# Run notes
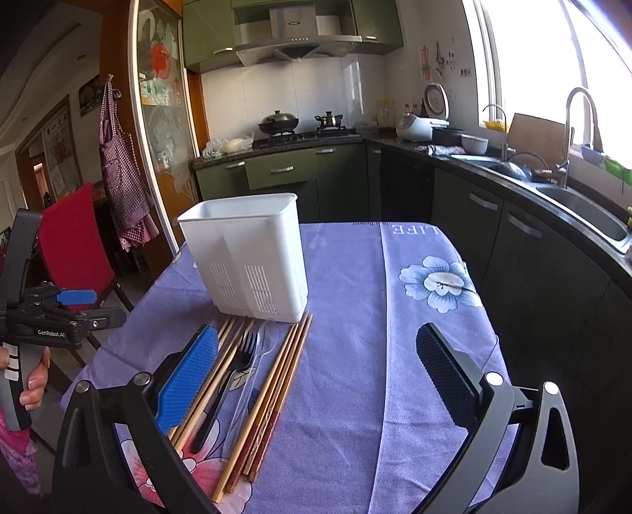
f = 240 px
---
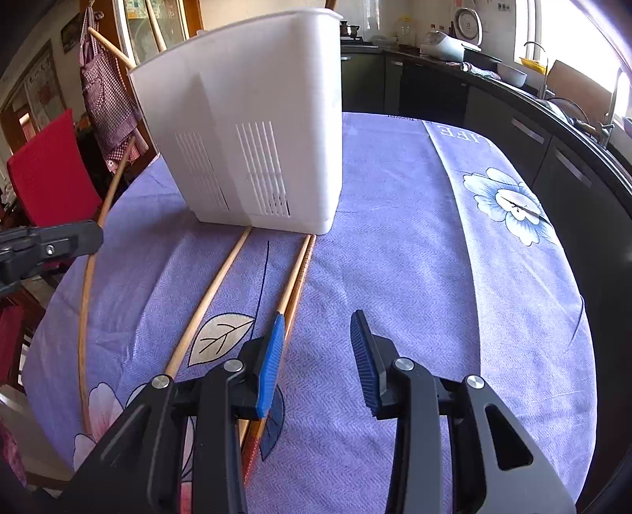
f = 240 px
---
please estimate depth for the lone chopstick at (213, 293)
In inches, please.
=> around 6.4in
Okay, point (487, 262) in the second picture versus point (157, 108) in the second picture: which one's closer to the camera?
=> point (157, 108) in the second picture
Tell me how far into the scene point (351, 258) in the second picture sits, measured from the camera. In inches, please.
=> around 6.9in
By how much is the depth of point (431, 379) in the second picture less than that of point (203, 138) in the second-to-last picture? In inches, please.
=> 65.5in
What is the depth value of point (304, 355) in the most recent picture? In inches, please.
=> around 5.3in
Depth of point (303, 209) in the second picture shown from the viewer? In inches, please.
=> around 6.6in
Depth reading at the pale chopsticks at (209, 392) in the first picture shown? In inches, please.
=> around 9.0in
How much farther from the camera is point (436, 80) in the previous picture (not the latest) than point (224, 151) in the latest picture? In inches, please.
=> 42.5in
